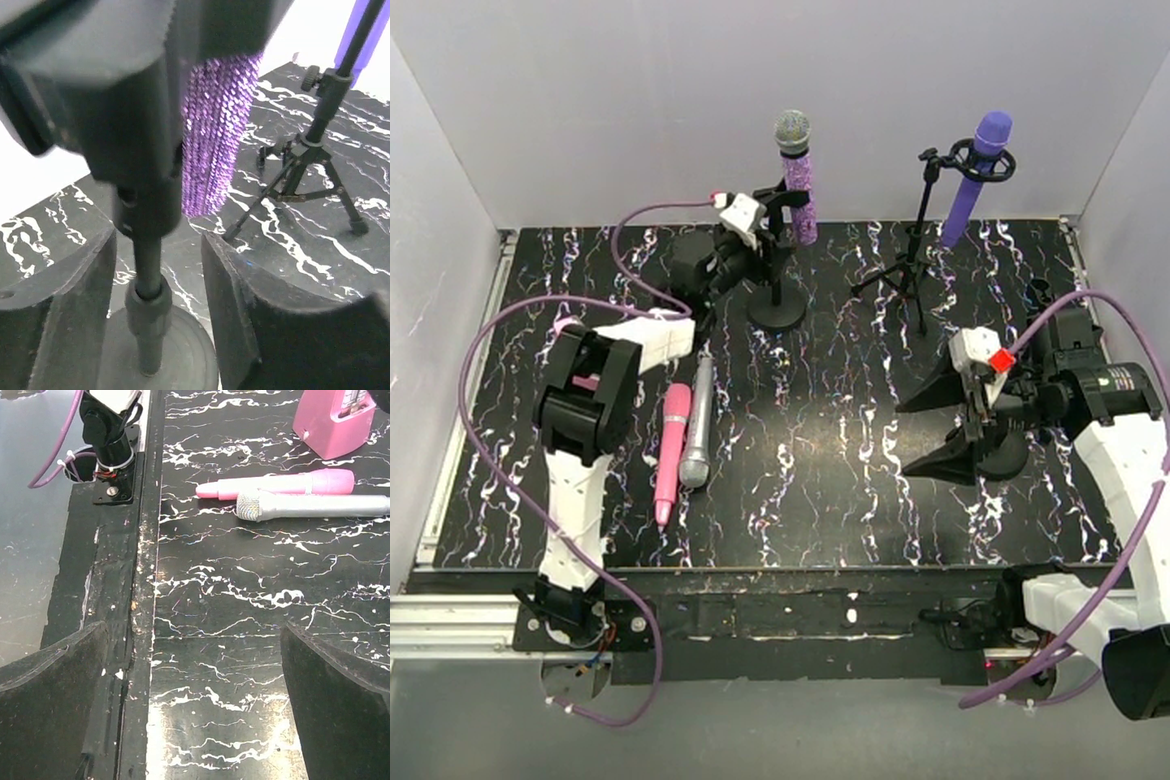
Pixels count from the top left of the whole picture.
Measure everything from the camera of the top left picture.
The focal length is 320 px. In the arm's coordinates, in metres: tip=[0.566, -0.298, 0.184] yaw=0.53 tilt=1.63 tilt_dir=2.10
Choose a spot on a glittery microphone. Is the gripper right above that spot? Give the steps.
Glittery microphone: pixel (221, 122)
Spot straight below the gripper: (156, 352)
Offset right in the image ≈ 0.021 m
Offset up in the image ≈ 0.004 m
Image right, in the arm's axes = (cos(yaw), sin(yaw)) = (cos(0.53), sin(0.53)) = (0.863, 0.506)
Image up, in the arm's axes = (-sin(yaw), cos(yaw)) = (-0.506, 0.863)
Move = offset right × image right + offset up × image up = 0.021 × (0.863, 0.506) + 0.004 × (-0.506, 0.863) = (0.016, 0.014) m
Goal = tip + move = (0.566, -0.298) + (0.016, 0.014) = (0.582, -0.284) m
Distance to move = √(0.016² + 0.014²) = 0.021 m
Lined up (within 0.02 m)? 0.021 ≥ 0.02, so no
